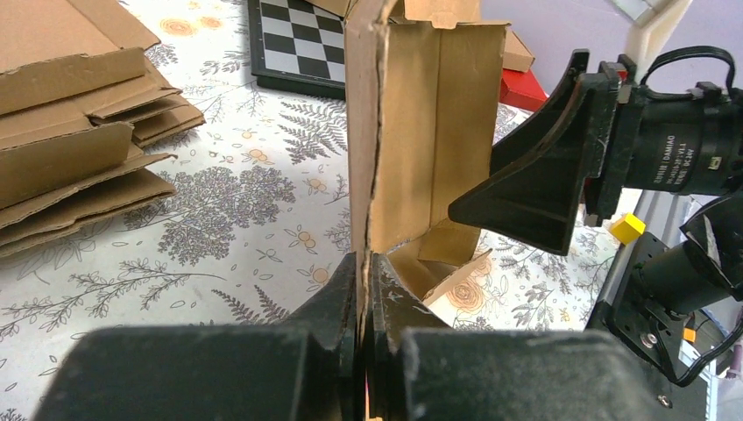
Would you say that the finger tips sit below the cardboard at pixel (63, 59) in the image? yes
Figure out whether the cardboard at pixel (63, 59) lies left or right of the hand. left
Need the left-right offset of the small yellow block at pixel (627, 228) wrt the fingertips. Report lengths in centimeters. 31.4 right
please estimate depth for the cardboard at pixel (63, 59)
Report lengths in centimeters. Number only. 25.2
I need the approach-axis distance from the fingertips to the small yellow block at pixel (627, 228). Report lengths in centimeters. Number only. 20.0
